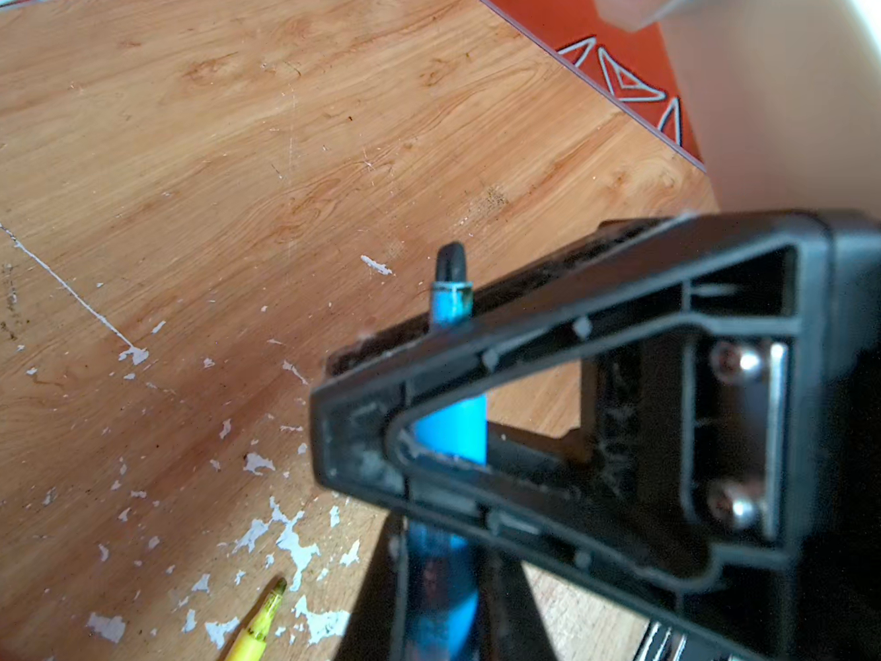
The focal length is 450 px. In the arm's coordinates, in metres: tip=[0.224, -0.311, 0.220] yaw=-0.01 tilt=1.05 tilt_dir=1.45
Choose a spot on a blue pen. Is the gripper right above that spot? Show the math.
Blue pen: at (440, 586)
Spot straight below the gripper: (433, 539)
Error right in the picture ≈ 0.000 m
Error up in the picture ≈ -0.008 m
Picture right, in the arm's axes = (cos(yaw), sin(yaw)) = (cos(-0.01), sin(-0.01)) = (1.000, -0.010)
Picture up, in the arm's axes = (-sin(yaw), cos(yaw)) = (0.010, 1.000)
Move = error right × picture right + error up × picture up = 0.000 × (1.000, -0.010) + (-0.008) × (0.010, 1.000) = (0.000, -0.008) m
New position = tip + move = (0.224, -0.311) + (0.000, -0.008) = (0.224, -0.319) m
Distance to move = √(0.000² + (-0.008)²) = 0.008 m
Lined up (within 0.02 m)? 0.008 < 0.02, so yes
